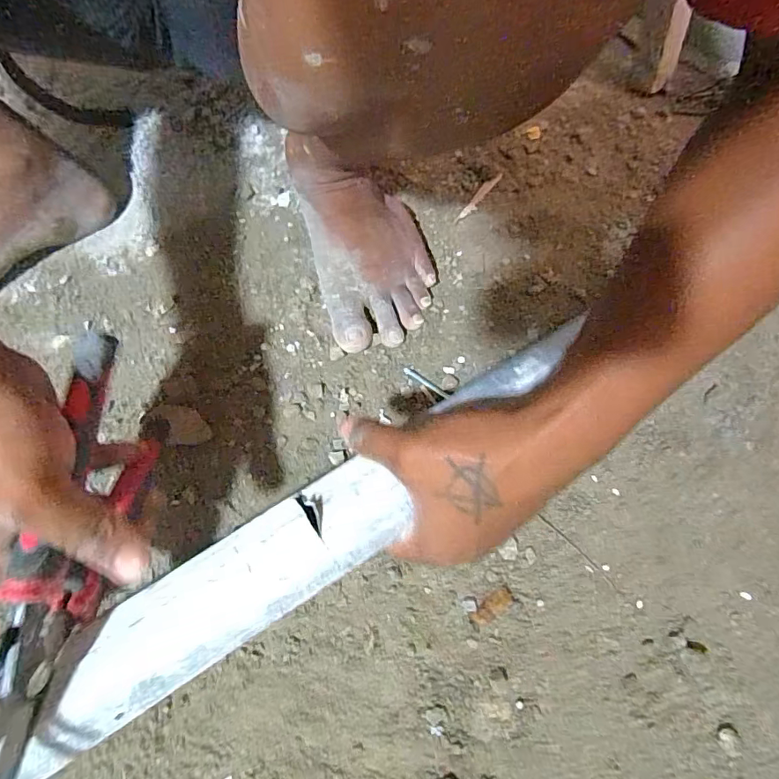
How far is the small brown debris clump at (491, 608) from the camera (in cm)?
29.6
